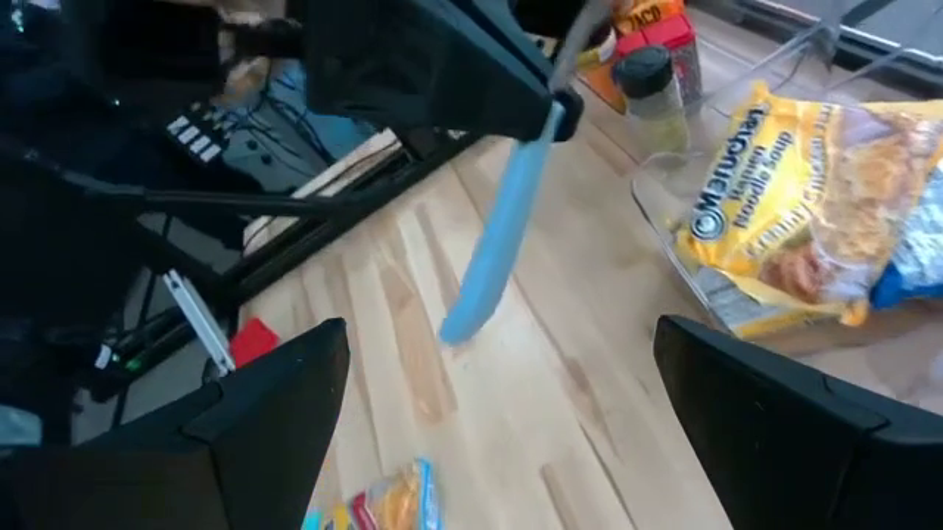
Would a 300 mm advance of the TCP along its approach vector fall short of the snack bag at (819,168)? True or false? false
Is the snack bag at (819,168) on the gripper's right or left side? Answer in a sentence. Measured against the claw, the snack bag at (819,168) lies right.
